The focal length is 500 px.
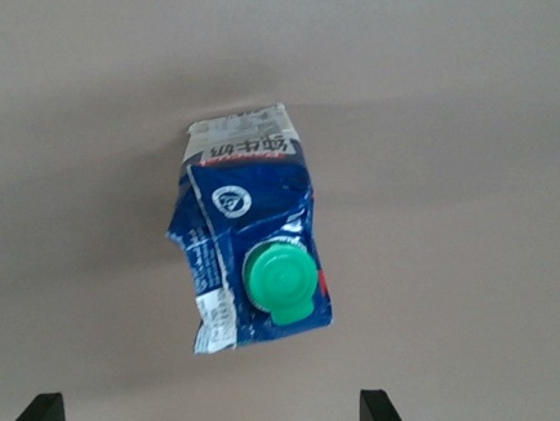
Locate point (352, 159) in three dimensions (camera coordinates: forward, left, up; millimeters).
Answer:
(407, -58, 41)

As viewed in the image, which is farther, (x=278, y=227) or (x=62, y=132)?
(x=62, y=132)

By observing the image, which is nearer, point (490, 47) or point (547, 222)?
point (490, 47)

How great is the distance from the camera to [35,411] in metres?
0.131

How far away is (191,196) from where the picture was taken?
0.223 metres

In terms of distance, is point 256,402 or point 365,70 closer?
point 365,70

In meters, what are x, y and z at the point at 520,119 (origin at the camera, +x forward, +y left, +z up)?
(0.406, -0.189, 0.072)

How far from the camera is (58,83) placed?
36.6 cm

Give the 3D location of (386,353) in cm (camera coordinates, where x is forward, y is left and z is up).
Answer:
(47.7, -10.0, -13.5)

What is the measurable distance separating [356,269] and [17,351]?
1.056 feet

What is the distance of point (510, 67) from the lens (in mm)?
391

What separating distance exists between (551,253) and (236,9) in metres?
0.338

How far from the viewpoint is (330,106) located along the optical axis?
1.279ft

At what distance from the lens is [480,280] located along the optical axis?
0.456 meters

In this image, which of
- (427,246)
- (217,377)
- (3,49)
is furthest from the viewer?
(217,377)

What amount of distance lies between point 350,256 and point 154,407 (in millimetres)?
244

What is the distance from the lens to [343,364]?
0.478m

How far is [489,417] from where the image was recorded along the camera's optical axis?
0.515m

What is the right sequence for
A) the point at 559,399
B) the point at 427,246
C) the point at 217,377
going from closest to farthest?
the point at 427,246 < the point at 217,377 < the point at 559,399

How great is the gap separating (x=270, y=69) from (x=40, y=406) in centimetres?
29.7

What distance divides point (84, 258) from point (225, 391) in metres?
0.187

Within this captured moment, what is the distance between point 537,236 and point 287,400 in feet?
0.900

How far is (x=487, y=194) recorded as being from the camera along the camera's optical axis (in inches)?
16.81
